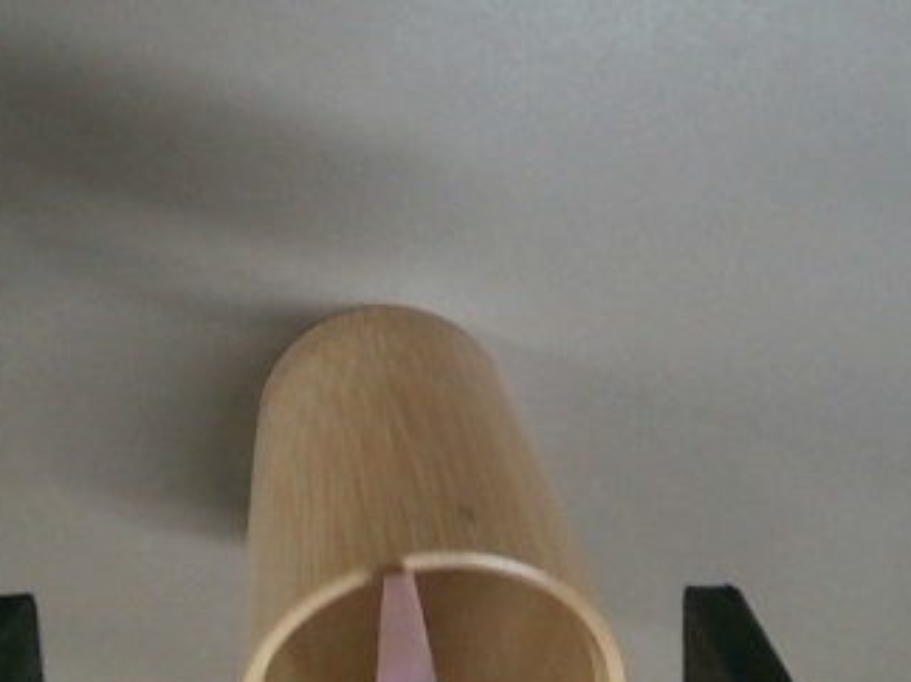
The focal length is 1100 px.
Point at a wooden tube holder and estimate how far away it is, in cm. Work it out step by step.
Position in the image: (396, 463)
Opposite edges: (255, 574), (587, 590)
Apparent size = sqrt((587 - 255)**2 + (590 - 574)**2) = 332 px
Actual size ~ 7.4 cm
Distance from the camera = focal length * actual size / apparent size = 1100 * 7.4 / 332 = 24.5 cm
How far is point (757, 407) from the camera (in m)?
0.352
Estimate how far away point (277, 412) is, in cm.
30.3
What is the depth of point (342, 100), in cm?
30.4
